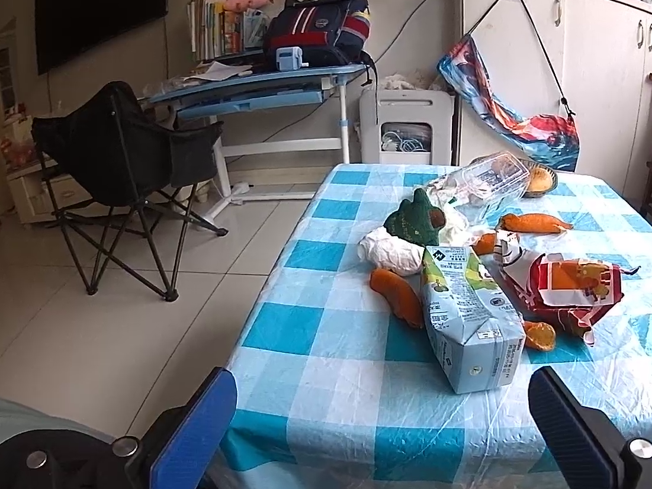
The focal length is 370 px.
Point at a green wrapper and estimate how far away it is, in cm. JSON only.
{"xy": [416, 221], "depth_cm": 36.3}
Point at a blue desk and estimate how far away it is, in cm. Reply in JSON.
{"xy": [263, 84], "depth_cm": 106.4}
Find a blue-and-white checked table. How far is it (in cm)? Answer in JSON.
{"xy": [358, 399], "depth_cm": 22.7}
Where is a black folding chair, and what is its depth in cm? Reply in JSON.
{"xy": [116, 179], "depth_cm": 80.5}
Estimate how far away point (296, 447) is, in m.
0.210
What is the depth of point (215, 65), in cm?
122.1
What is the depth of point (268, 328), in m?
0.284
